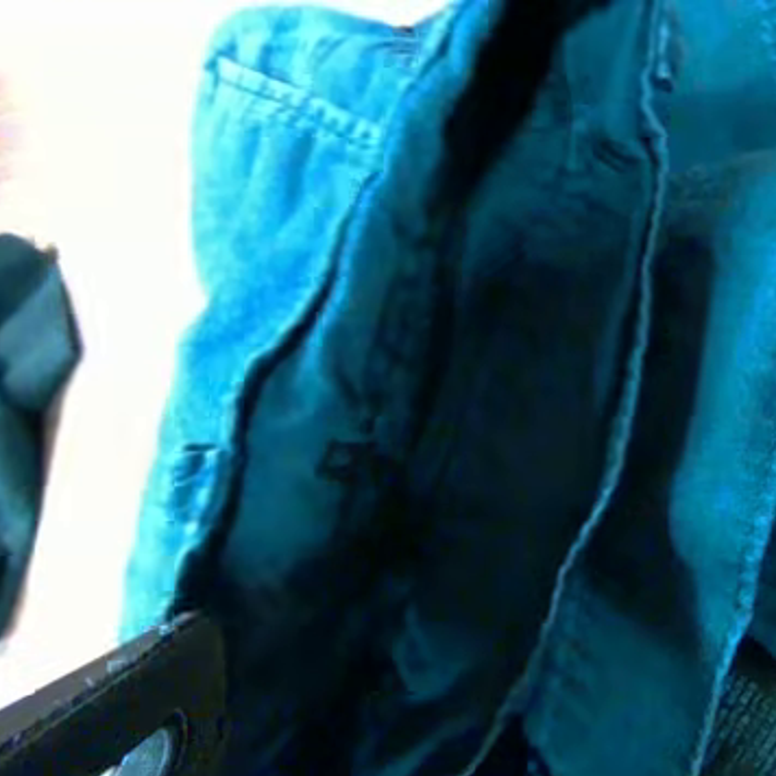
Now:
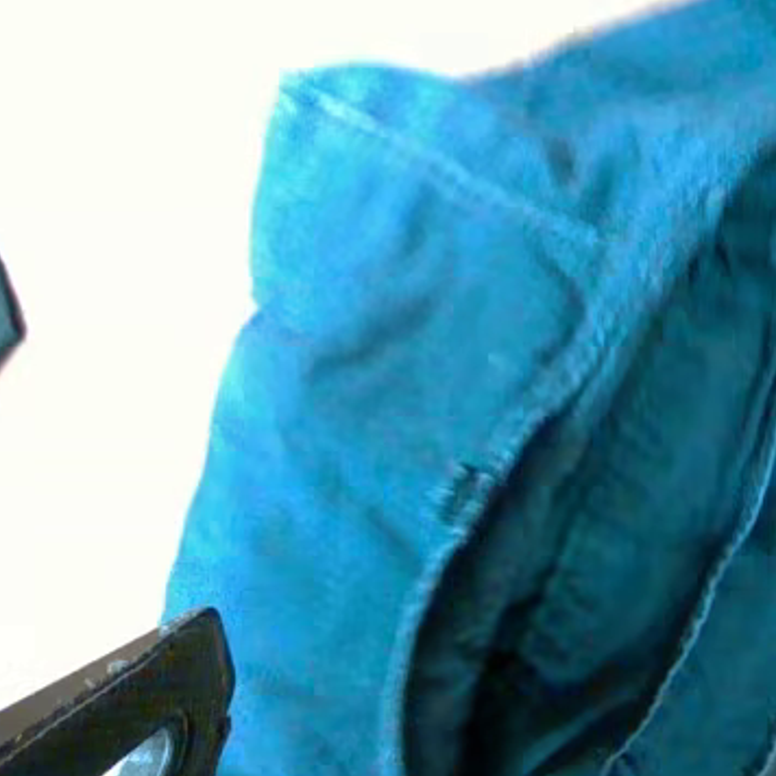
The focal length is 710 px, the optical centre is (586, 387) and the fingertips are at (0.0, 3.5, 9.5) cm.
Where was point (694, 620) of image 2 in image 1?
[543, 622]
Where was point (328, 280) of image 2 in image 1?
[225, 255]
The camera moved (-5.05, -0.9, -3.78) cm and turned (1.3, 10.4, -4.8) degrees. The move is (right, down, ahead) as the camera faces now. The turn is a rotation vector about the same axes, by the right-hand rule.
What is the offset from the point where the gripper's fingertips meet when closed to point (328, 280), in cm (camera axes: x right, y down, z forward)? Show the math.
Same point in image 1: (225, 255)
Lens distortion: small
Without the rotation = (225, 255) rotated by (-1.3, -10.4, 4.8) degrees = (60, 218)
Shift in x = 60 − 328 = -268 px
Pixels from centre = 60 − 586 = -526 px
Depth = (focal length × move right − pixels from centre × move ahead) / shift = (710 × (-5.05) − (-526) × (-3.78)) / (-268) = (-3585.5 − 1988.28) / (-268) = -5573.78 / (-268) = 20.8 cm
Right of the camera = (x − centre x) × depth / focal length = (328 − 586) × 20.8 / 710 = -7.6 cm
Down from the camera = (y − centre y) × depth / focal length = (280 − 387) × 20.8 / 710 = -3.1 cm
Offset = (right, down, depth) − fingertips = (-7.6, -3.1, 20.8) − (0.0, 3.5, 9.5) = (-7.6, -6.6, 11.3) cm
Between the fingers? no
